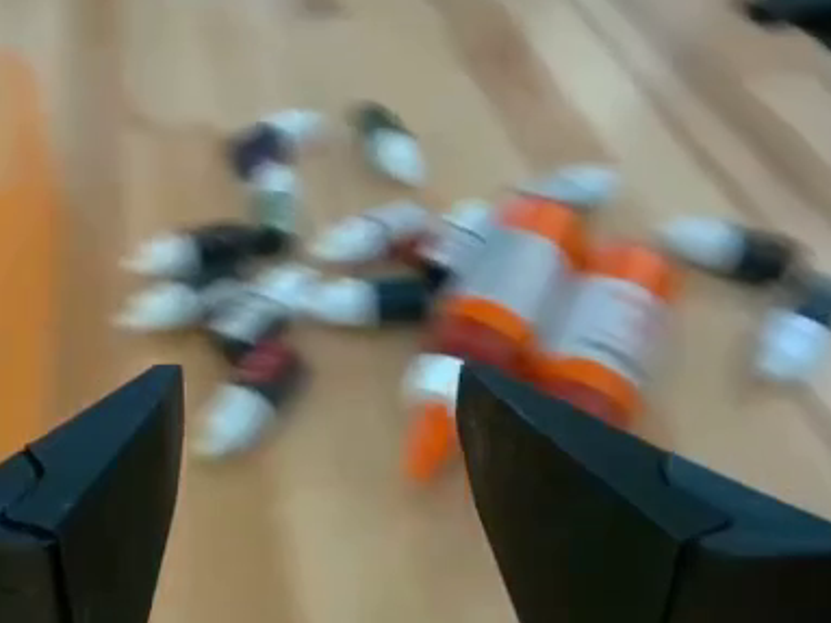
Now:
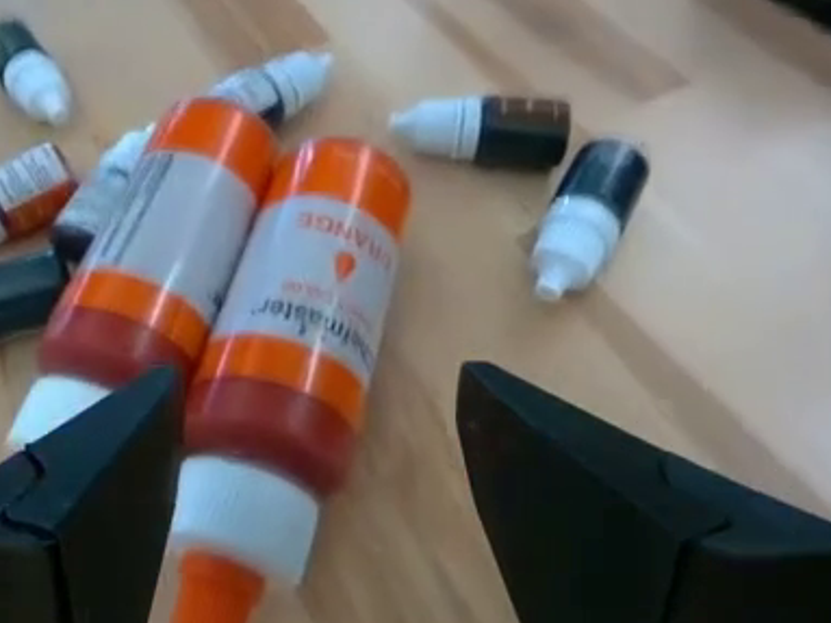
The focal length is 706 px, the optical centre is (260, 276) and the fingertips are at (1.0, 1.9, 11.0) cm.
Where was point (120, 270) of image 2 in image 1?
[493, 301]
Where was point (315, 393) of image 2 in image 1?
[617, 404]
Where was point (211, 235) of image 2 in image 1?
[548, 290]
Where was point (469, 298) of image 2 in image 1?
[702, 365]
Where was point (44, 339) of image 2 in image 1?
[430, 332]
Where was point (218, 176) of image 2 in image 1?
[554, 253]
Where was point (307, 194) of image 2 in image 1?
[618, 277]
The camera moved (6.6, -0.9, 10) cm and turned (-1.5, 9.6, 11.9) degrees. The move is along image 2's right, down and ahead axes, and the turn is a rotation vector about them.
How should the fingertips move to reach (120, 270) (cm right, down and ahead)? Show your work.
In image 1: (493, 301)
Lens distortion: small
With the camera's turn undone = (493, 301) rotated by (1.5, -9.6, -11.9) degrees = (367, 247)
Shift in x = 367 - 120 = 247 px
Pixels from centre = 367 - 260 = 107 px
Depth = (focal length * move right - pixels from centre * move ahead) / shift = (706 * 6.6 - 107 * 10) / 247 = (4659.6 - 1070) / 247 = 3589.6 / 247 = 14.5 cm
Right of the camera = (x - centre x) * depth / focal length = (120 - 260) * 14.5 / 706 = -2.9 cm
Down from the camera = (y - centre y) * depth / focal length = (270 - 276) * 14.5 / 706 = -0.1 cm
Offset = (right, down, depth) - fingertips = (-2.9, -0.1, 14.5) - (1.0, 1.9, 11.0) = (-3.9, -2.0, 3.5) cm
Would closing now pinch that exact spot? no
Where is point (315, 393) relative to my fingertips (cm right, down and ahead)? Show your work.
In image 1: (617, 404)
Lens distortion: small
With the camera's turn undone = (617, 404) rotated by (1.5, -9.6, -11.9) degrees = (494, 318)
Shift in x = 494 - 315 = 179 px
Pixels from centre = 494 - 260 = 234 px
Depth = (focal length * move right - pixels from centre * move ahead) / shift = (706 * 6.6 - 234 * 10) / 179 = (4659.6 - 2340) / 179 = 2319.6 / 179 = 13.0 cm
Right of the camera = (x - centre x) * depth / focal length = (315 - 260) * 13.0 / 706 = 1.0 cm
Down from the camera = (y - centre y) * depth / focal length = (393 - 276) * 13.0 / 706 = 2.2 cm
Offset = (right, down, depth) - fingertips = (1.0, 2.2, 13.0) - (1.0, 1.9, 11.0) = (0.0, 0.3, 2.0) cm
Would closing now pinch that exact spot? no
